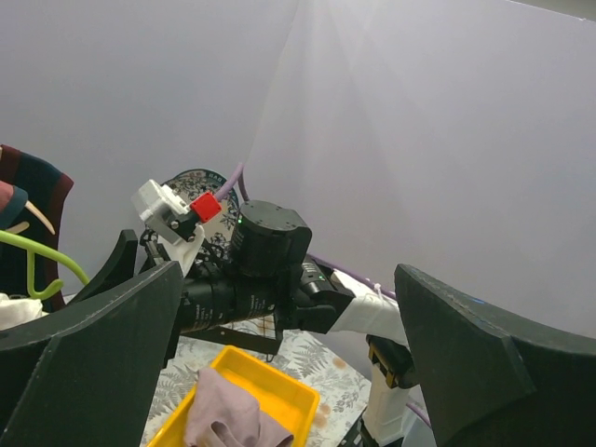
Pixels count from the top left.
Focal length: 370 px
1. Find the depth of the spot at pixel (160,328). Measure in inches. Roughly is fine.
5 in
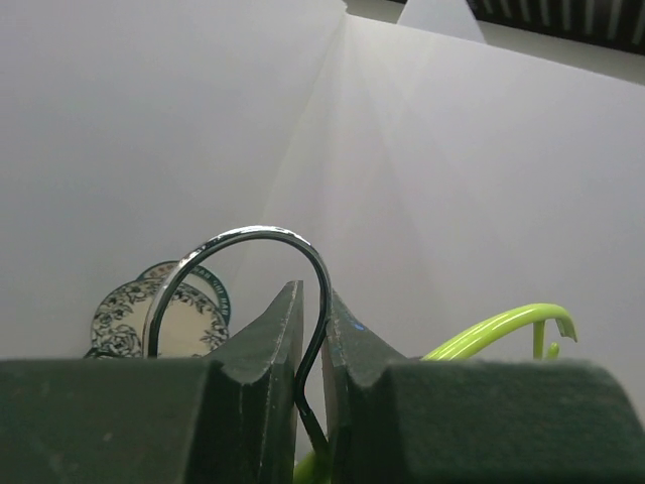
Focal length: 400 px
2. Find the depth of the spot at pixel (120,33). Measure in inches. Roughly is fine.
23 in
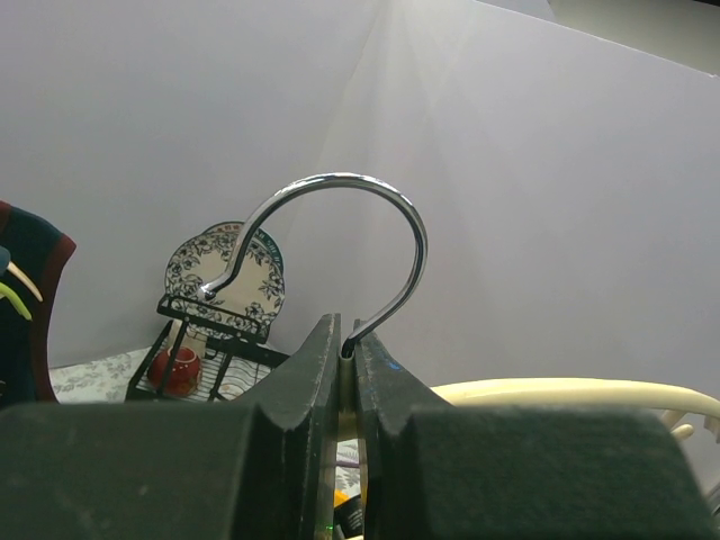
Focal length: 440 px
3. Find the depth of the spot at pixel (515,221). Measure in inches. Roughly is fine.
33 in
